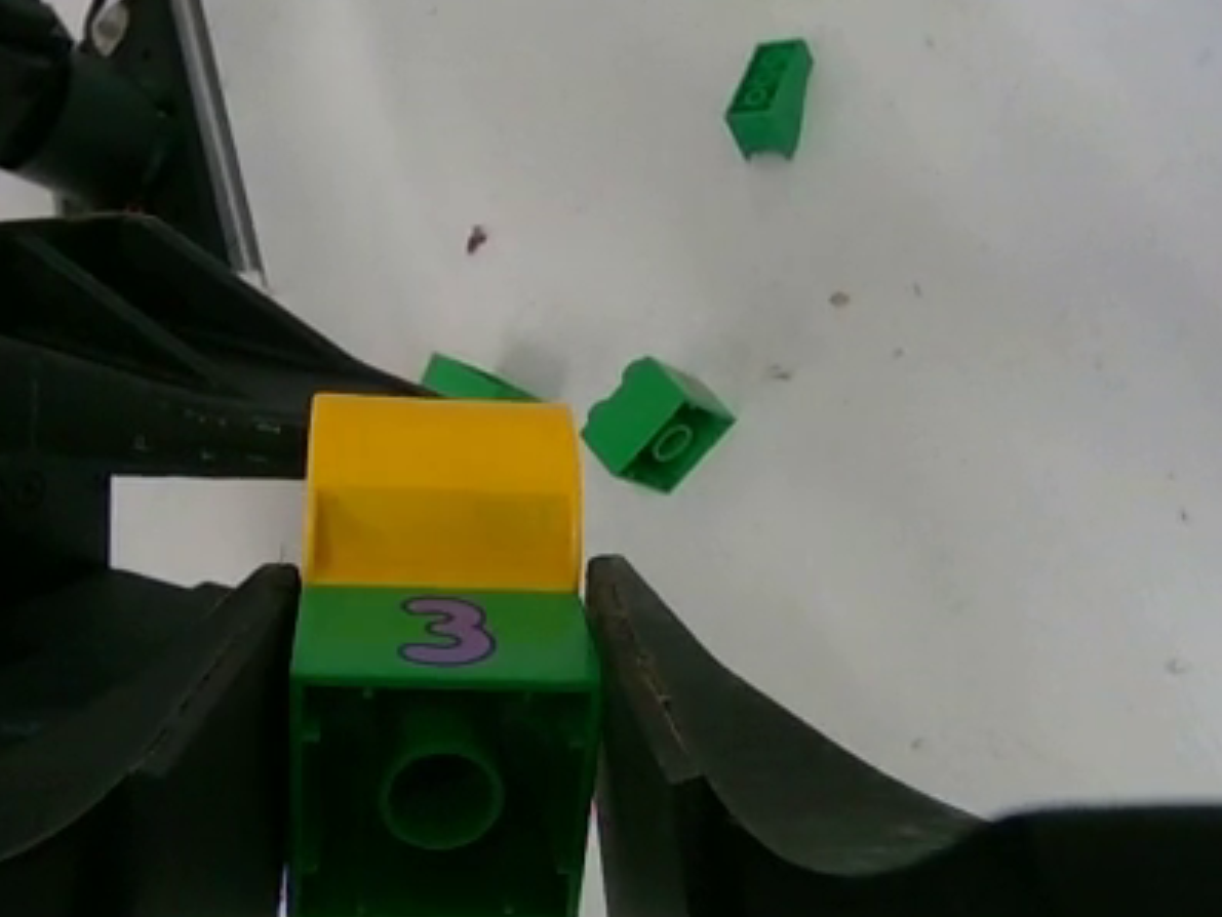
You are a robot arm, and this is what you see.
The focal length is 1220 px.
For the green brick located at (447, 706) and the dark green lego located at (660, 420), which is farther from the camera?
the dark green lego
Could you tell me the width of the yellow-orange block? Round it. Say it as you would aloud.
three centimetres
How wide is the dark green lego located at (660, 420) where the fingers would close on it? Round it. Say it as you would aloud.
three centimetres
